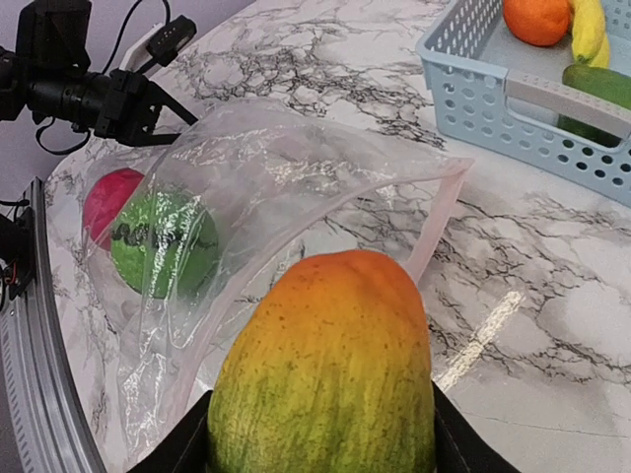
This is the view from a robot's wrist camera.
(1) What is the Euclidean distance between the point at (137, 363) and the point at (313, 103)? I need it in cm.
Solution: 29.0 cm
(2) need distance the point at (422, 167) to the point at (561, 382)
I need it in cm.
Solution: 17.9 cm
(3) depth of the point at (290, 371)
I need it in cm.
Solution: 6.5 cm
